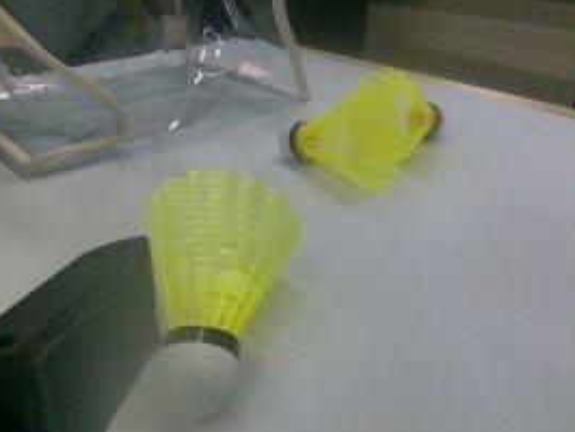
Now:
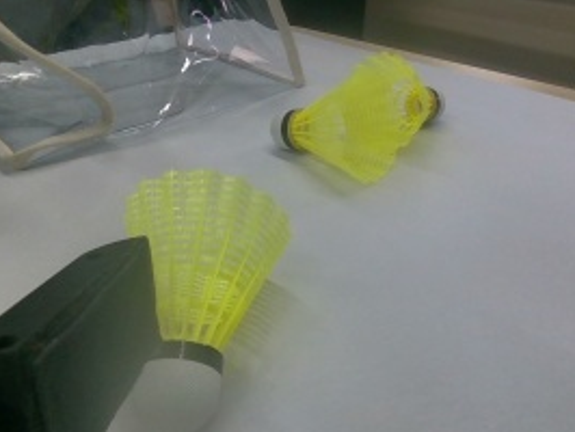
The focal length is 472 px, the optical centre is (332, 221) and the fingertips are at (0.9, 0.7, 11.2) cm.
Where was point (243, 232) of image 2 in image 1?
[259, 227]
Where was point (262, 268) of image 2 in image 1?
[276, 263]
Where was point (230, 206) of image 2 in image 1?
[247, 203]
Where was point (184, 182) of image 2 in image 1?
[205, 180]
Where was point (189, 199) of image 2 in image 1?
[209, 196]
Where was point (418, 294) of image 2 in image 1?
[421, 293]
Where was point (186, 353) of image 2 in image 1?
[205, 337]
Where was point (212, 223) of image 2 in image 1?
[231, 218]
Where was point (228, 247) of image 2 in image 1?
[245, 241]
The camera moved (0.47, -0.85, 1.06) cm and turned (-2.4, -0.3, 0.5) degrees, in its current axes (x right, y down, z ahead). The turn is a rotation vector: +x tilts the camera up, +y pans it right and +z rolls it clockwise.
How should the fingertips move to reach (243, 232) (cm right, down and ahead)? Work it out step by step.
Match in image 1: (259, 227)
Lens distortion: small
Without the rotation = (259, 227) rotated by (2.4, 0.3, -0.5) degrees = (261, 208)
Disparity in y = 208 - 232 = -24 px
Pixels from centre = 208 - 221 = -13 px
Depth = (focal length * move down - pixels from centre * move ahead) / disparity = (472 * (-0.85) - (-13) * 1.06) / (-24) = (-401.2 - (-13.78)) / (-24) = -387.42 / (-24) = 16.1 cm
Right of the camera = (x - centre x) * depth / focal length = (243 - 332) * 16.1 / 472 = -3.0 cm
Down from the camera = (y - centre y) * depth / focal length = (232 - 221) * 16.1 / 472 = 0.4 cm
From the fingertips = (right, down, depth) - fingertips = (-3.0, 0.4, 16.1) - (0.9, 0.7, 11.2) = (-3.9, -0.3, 4.9) cm
Between the fingers? no
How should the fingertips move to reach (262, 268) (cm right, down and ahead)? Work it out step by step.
Match in image 1: (276, 263)
Lens distortion: small
Without the rotation = (276, 263) rotated by (2.4, 0.3, -0.5) degrees = (279, 244)
Disparity in y = 244 - 268 = -24 px
Pixels from centre = 244 - 221 = 23 px
Depth = (focal length * move down - pixels from centre * move ahead) / disparity = (472 * (-0.85) - 23 * 1.06) / (-24) = (-401.2 - 24.38) / (-24) = -425.58 / (-24) = 17.7 cm
Right of the camera = (x - centre x) * depth / focal length = (262 - 332) * 17.7 / 472 = -2.6 cm
Down from the camera = (y - centre y) * depth / focal length = (268 - 221) * 17.7 / 472 = 1.8 cm
From the fingertips = (right, down, depth) - fingertips = (-2.6, 1.8, 17.7) - (0.9, 0.7, 11.2) = (-3.5, 1.1, 6.5) cm
Between the fingers? no
